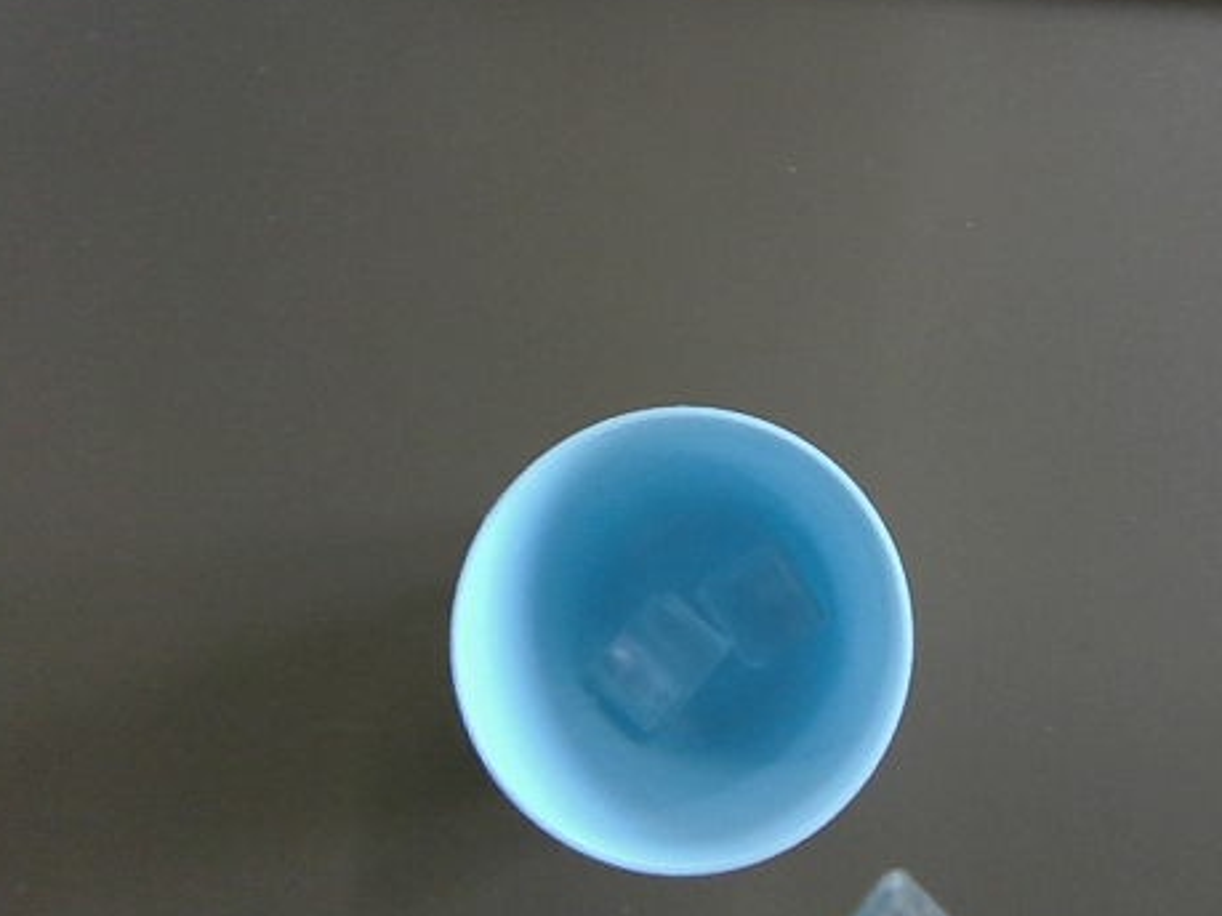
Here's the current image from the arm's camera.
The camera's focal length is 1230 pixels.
I'm curious how wide the cup is. [mm]
75
Along the viewing direction, how far away is the cup? [mm]
275
